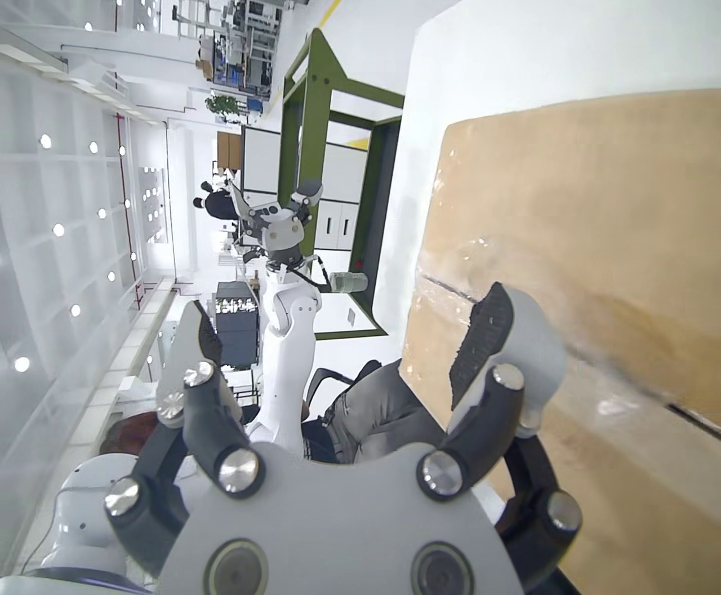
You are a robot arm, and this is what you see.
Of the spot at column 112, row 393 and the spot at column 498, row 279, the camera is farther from the spot at column 112, row 393.
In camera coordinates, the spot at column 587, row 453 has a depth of 123 millimeters.
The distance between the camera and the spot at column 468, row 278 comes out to 189 millimeters.
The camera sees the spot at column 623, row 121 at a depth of 102 millimeters.
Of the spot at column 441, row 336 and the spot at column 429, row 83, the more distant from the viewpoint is the spot at column 429, row 83.
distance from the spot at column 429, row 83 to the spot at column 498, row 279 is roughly 426 millimeters
